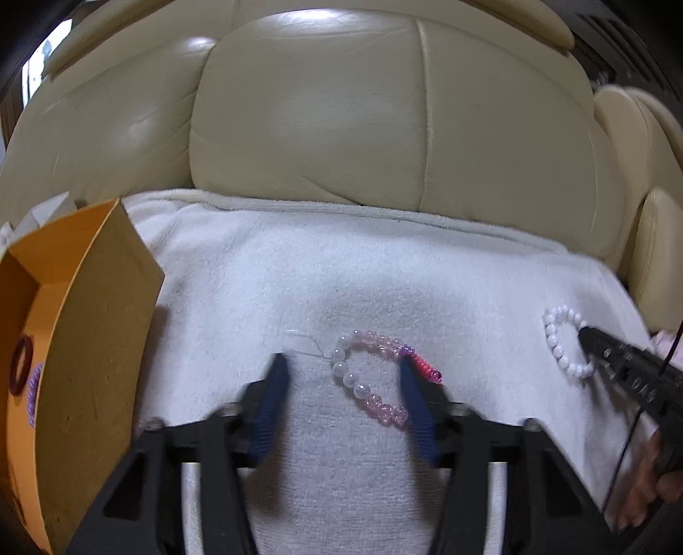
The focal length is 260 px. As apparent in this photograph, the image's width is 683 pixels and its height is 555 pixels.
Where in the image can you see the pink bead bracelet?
[372,376]

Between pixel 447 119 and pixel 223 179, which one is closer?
pixel 447 119

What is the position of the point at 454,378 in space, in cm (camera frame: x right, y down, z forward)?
(6.0, 4.5, 12.5)

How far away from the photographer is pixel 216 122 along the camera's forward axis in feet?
0.664

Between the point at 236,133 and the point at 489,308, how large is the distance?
0.864 feet

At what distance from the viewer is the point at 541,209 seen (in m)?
0.216

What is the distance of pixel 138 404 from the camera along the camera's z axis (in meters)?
0.096

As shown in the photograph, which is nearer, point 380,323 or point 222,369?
point 222,369

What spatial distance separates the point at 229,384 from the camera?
0.113 m

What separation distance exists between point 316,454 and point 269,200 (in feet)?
0.663

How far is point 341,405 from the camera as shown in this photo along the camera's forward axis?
4.40 inches

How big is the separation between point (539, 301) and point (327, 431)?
19.0cm

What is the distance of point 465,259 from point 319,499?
0.629 feet

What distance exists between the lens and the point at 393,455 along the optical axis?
97 mm

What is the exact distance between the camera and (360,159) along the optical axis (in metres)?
0.200

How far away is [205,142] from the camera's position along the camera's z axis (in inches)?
8.33

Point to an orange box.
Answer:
(86,342)

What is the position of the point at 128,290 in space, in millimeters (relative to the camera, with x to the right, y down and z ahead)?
(-103, -1, 96)

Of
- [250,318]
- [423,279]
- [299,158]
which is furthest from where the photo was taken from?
[299,158]
